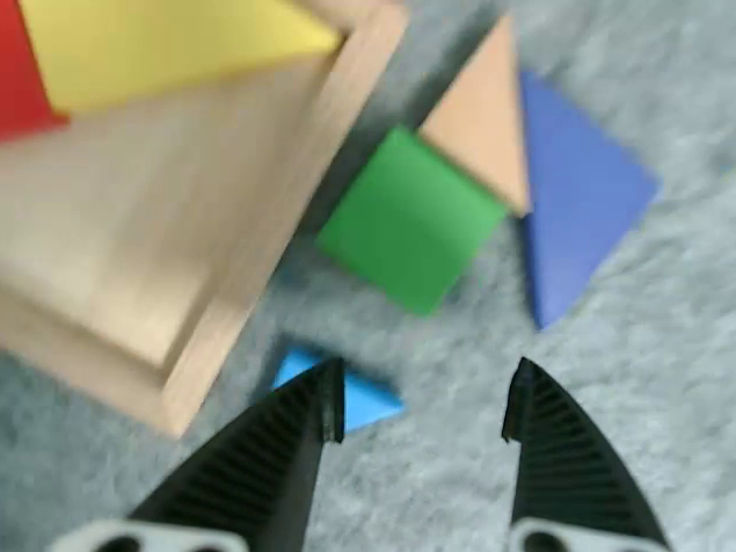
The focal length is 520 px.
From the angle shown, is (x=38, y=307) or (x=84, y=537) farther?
(x=38, y=307)

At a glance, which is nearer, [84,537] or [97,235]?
[84,537]

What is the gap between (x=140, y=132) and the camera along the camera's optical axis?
0.136 metres

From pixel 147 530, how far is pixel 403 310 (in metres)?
0.087

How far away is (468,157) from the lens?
0.130 meters

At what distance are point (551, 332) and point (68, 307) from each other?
0.132 metres

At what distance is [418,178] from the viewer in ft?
0.429

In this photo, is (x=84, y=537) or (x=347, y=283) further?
(x=347, y=283)

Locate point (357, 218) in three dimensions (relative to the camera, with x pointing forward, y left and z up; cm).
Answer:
(13.3, 0.3, 1.5)

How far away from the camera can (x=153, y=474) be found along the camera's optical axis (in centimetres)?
15.2

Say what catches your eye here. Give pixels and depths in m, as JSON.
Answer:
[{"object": "green square", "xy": [408, 219], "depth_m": 0.132}, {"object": "tan triangle", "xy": [483, 114], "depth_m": 0.129}, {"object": "dark blue triangle", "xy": [576, 195], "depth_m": 0.131}]

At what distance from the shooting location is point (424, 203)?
0.132 metres

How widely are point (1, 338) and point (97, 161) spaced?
52 mm

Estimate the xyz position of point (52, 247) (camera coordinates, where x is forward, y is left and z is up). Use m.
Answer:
(0.141, 0.083, 0.008)

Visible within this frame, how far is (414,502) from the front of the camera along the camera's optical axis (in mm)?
154

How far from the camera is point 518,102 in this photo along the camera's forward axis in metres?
0.128

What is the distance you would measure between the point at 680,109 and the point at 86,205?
0.520 feet

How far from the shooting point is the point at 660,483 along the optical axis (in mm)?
154
